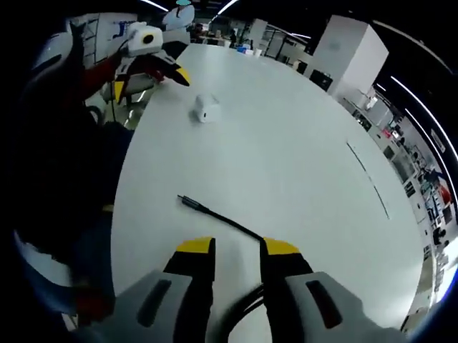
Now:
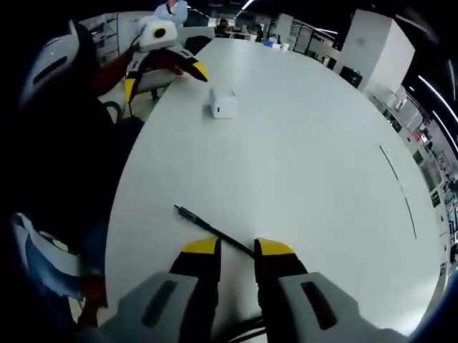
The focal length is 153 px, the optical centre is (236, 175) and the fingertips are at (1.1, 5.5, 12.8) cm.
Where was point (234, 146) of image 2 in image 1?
[220, 147]
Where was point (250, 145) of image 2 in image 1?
[234, 145]
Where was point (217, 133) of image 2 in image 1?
[204, 136]
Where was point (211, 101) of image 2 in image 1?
[198, 107]
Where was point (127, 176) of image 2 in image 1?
[124, 176]
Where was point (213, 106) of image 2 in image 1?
[200, 111]
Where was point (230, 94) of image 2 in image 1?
[214, 101]
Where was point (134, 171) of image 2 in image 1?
[131, 172]
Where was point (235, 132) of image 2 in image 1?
[220, 135]
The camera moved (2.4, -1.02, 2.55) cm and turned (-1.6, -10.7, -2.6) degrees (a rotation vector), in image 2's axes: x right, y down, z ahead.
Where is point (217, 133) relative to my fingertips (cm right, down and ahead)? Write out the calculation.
Same point in image 1: (204, 136)
Lens distortion: small
With the camera's turn undone = (204, 136) rotated by (1.6, 10.7, 2.6) degrees = (235, 131)
Parallax in x = 235 - 217 = 18 px
Pixels from centre = 235 - 236 = -1 px
Depth = (focal length * move right - pixels from centre * move ahead) / parallax = (153 * 2.4 - (-1) * 2.55) / 18 = (367.2 - (-2.55)) / 18 = 369.75 / 18 = 20.5 cm
Right of the camera ≈ -2.5 cm
Down from the camera ≈ -5.9 cm
Offset = (right, down, depth) - fingertips = (-2.5, -5.9, 20.5) - (1.1, 5.5, 12.8) = (-3.6, -11.4, 7.7) cm
Between the fingers? no
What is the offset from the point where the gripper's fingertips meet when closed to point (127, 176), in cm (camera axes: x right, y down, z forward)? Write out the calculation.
Same point in image 1: (124, 176)
Lens distortion: large, but it mostly cancels out here
With the camera's turn undone = (124, 176) rotated by (1.6, 10.7, 2.6) degrees = (163, 168)
Parallax in x = 163 - 127 = 36 px
Pixels from centre = 163 - 236 = -73 px
Depth = (focal length * move right - pixels from centre * move ahead) / parallax = (153 * 2.4 - (-73) * 2.55) / 36 = (367.2 - (-186.15)) / 36 = 553.35 / 36 = 15.4 cm
Right of the camera ≈ -13.5 cm
Down from the camera ≈ 0.1 cm
Offset = (right, down, depth) - fingertips = (-13.5, 0.1, 15.4) - (1.1, 5.5, 12.8) = (-14.6, -5.4, 2.6) cm
Between the fingers? no
